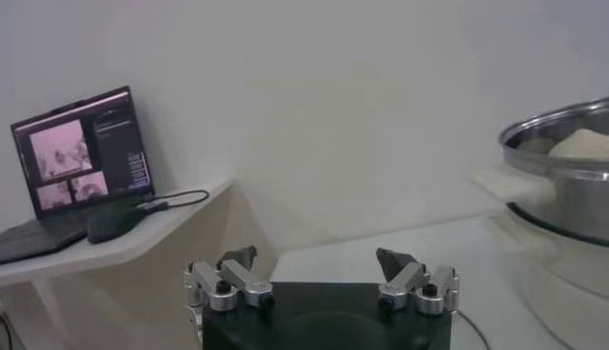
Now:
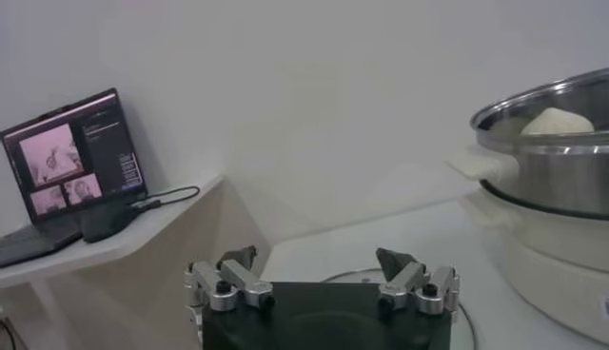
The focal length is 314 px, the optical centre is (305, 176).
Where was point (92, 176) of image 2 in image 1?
[100, 174]
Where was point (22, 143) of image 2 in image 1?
[32, 136]
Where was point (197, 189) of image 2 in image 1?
[206, 193]
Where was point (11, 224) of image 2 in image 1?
[15, 218]
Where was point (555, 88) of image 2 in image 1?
[589, 108]
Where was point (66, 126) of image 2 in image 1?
[77, 121]
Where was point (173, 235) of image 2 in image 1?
[178, 238]
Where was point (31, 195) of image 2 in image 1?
[38, 189]
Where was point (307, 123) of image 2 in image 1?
[321, 131]
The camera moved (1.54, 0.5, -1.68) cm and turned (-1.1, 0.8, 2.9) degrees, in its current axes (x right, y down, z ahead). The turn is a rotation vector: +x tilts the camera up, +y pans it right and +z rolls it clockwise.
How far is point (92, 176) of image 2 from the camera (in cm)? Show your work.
Same point in image 1: (100, 174)
Lens distortion: small
With the camera's turn undone = (100, 174) rotated by (1.1, -0.8, -2.9) degrees = (94, 179)
Disparity in y = 179 - 176 = 3 px, too small to triangulate
Depth ~ 73.7 cm
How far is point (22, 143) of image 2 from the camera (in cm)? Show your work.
Same point in image 1: (32, 136)
Lens distortion: small
With the camera's turn undone = (32, 136) rotated by (1.1, -0.8, -2.9) degrees = (22, 144)
Disparity in y = 144 - 143 = 1 px, too small to triangulate
Depth ~ 75.6 cm
